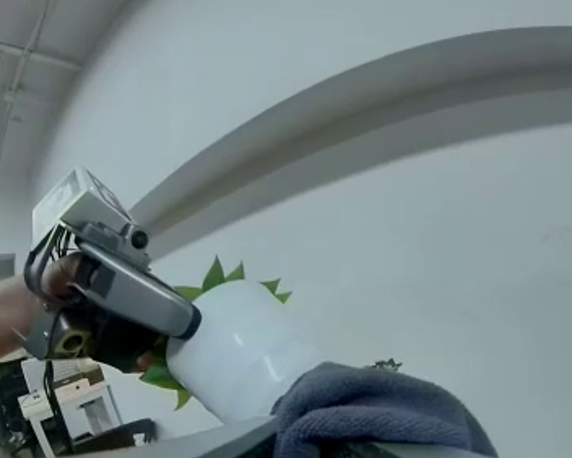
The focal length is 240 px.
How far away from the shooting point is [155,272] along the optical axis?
100.3 cm

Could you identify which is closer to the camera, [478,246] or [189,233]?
[478,246]

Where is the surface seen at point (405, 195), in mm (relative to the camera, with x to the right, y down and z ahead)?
(273, -87, 545)

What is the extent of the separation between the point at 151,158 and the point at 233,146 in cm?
31.8

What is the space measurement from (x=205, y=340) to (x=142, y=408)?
1549mm

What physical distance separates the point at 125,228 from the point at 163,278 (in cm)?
86.2

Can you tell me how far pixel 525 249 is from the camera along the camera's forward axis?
396 millimetres

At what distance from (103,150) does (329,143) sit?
1035mm

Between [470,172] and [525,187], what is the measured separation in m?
0.130

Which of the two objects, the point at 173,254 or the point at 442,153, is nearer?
the point at 442,153

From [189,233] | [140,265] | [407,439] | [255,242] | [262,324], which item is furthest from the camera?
[189,233]

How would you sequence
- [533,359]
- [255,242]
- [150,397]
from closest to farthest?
[533,359] → [255,242] → [150,397]

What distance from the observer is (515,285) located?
0.395 meters

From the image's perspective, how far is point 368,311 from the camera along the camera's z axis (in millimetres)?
553

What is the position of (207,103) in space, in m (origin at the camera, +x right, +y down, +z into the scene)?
(-0.217, -0.355, 0.678)

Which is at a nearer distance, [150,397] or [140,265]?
[140,265]

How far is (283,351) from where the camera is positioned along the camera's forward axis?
5.03 inches

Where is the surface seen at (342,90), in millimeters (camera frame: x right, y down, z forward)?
(116, -314, 534)

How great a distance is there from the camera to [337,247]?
613 millimetres

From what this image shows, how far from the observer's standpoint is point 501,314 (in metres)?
0.400

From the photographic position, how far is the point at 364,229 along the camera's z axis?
22.95 inches

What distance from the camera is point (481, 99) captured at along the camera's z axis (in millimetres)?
477

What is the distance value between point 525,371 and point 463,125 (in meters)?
0.591
